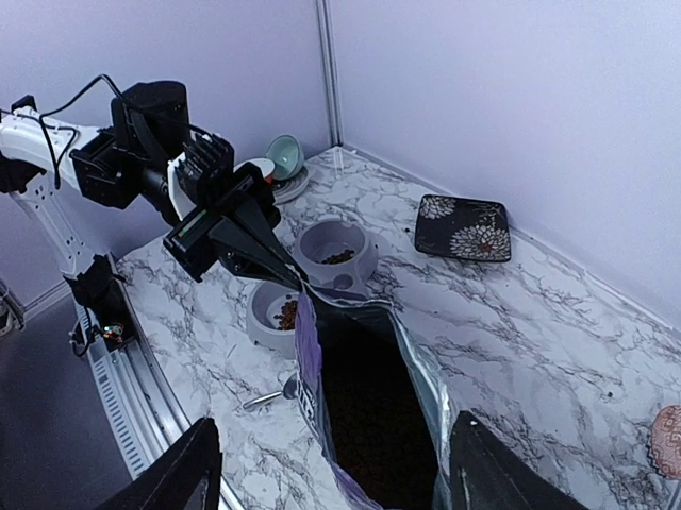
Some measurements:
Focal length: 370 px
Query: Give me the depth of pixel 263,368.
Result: 552 mm.
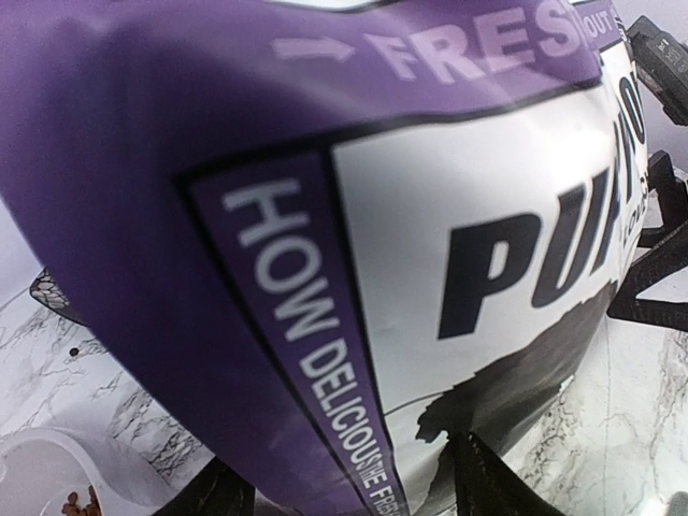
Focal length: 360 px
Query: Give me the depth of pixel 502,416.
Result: 92 mm.
